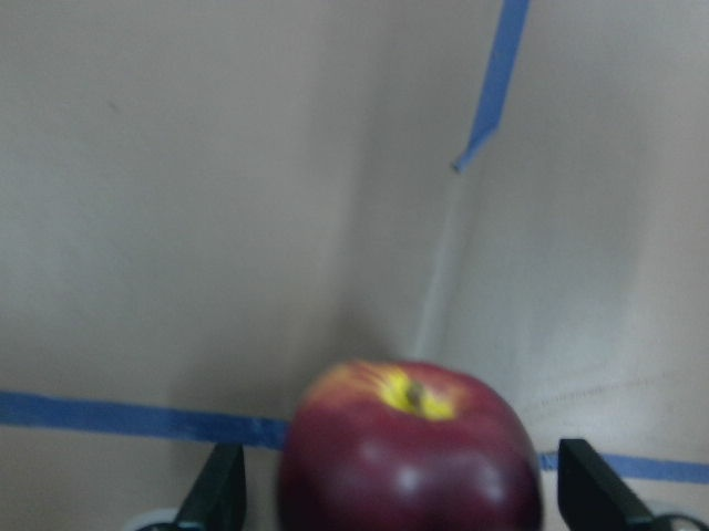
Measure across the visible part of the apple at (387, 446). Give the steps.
Physical size ≈ 8.2 cm
Opposite edges: (285, 446), (532, 446)
Size in the image = 532 - 285 = 247 px
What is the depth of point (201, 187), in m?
0.155
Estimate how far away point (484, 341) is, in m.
0.194
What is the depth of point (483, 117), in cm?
18.0
